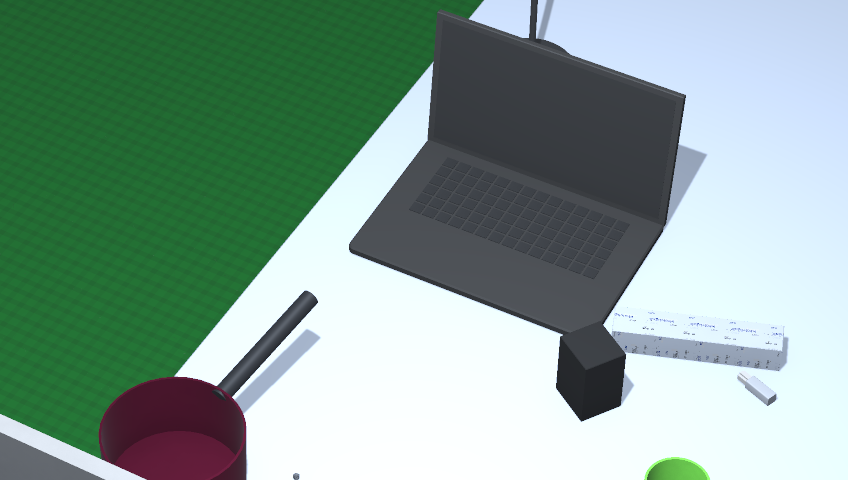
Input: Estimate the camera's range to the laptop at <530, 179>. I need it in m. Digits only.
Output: 3.52
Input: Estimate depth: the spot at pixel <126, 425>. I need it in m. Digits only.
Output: 3.17
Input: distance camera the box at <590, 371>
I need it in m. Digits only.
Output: 3.18
